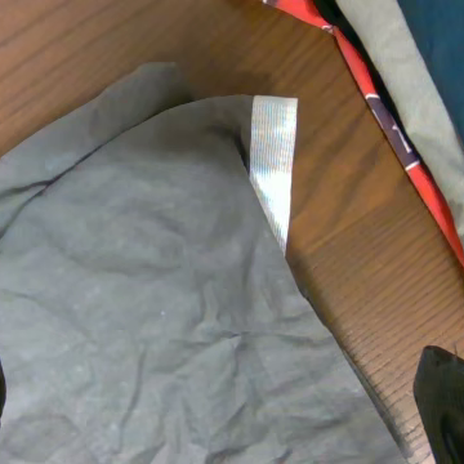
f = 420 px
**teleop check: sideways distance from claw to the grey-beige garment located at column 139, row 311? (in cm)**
Close to 4.3 centimetres left.

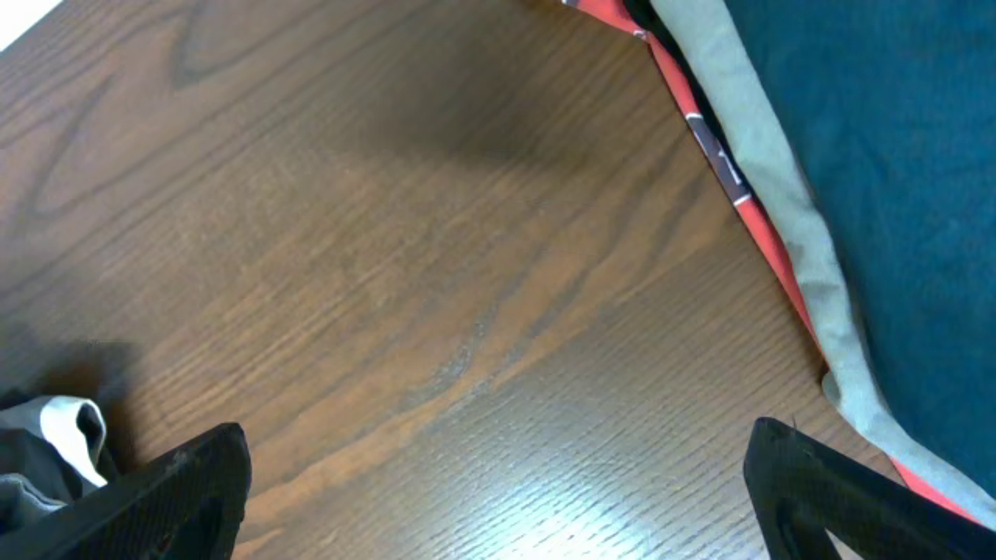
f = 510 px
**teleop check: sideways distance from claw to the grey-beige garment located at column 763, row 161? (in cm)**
Close to 11.3 centimetres right.

